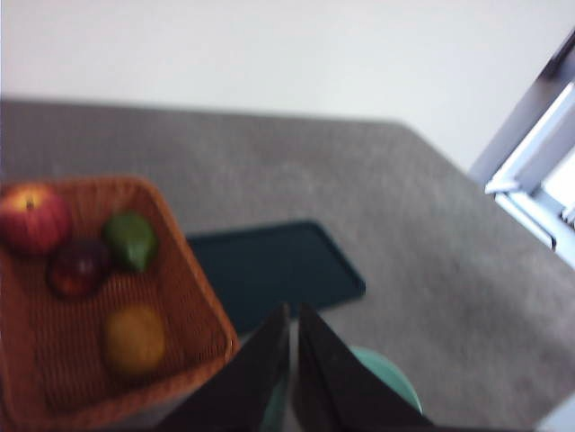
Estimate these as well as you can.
How far in the gripper's pointing direction does the dark red-purple fruit seen at 78,266 lie beyond the fingertips? Give it in centimeters.

25.4

Determine whether the red apple seen at 34,220 is within 18 cm of the end-effector fingertips.

no

Which way is the golden oval fruit seen at 132,338 from the gripper, left or right?

left

For alignment with the green fruit seen at 130,240, is a left correction of the hand required?

yes

